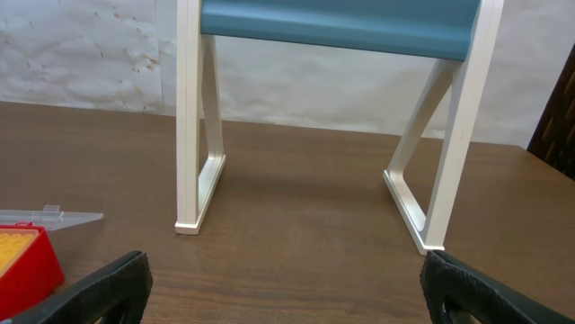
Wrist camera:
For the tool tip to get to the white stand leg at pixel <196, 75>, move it nine centimetres left, one centimetre up and twenty-two centimetres forward.
